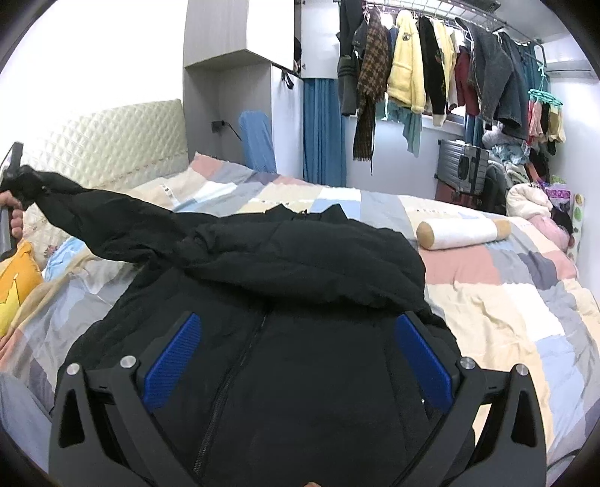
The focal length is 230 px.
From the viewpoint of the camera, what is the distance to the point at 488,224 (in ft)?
1.732

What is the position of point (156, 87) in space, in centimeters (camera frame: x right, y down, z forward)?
(-82.3, -93.4, 91.6)

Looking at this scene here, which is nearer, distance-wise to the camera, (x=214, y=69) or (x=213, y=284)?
(x=213, y=284)

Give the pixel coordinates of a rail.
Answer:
(435, 14)

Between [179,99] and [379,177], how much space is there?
6.318ft

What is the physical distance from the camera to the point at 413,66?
83.7 cm

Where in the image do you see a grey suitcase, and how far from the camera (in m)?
(465,165), 1.358 m

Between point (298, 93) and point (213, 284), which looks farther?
point (298, 93)

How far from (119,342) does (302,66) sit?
91.13 inches

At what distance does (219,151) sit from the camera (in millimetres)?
1576

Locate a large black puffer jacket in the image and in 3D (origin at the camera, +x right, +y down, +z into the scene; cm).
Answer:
[300,262], at (0.4, 2.3, 33.5)

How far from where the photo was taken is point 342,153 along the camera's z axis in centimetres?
208.1

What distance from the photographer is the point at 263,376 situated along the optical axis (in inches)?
9.16

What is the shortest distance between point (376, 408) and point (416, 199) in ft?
2.845

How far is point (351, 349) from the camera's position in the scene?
258 millimetres

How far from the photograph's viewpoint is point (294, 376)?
0.759 ft

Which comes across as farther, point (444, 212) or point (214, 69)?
point (214, 69)

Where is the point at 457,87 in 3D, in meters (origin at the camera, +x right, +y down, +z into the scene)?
(1.120, -1.121, 1.026)

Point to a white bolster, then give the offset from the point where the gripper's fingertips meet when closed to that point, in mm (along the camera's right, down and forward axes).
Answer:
[463,232], offset (446, -75, 376)

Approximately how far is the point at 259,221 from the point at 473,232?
1.965ft

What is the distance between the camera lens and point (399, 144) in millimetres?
1945
